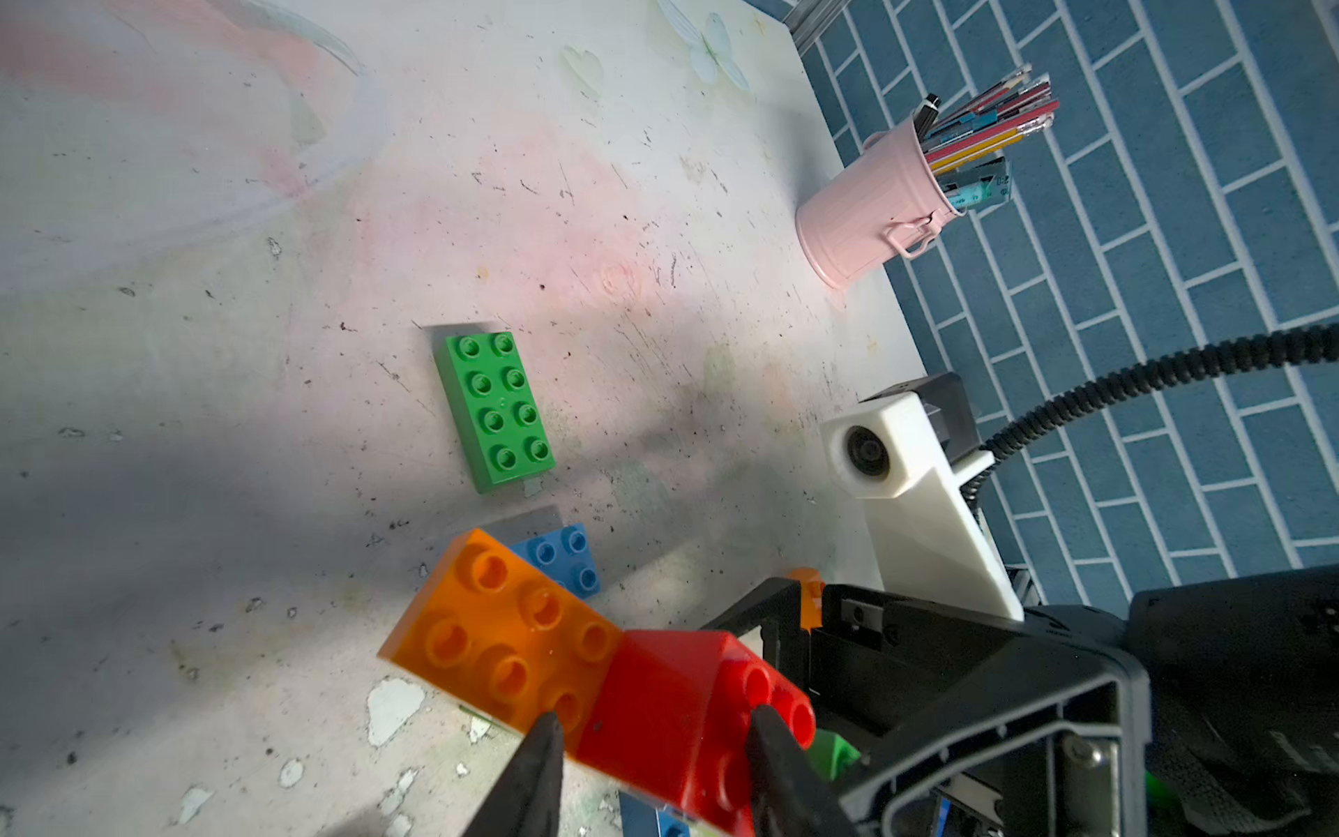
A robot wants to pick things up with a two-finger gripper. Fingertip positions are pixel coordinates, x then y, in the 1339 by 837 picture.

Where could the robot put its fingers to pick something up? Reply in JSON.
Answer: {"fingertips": [[432, 428], [540, 404]]}

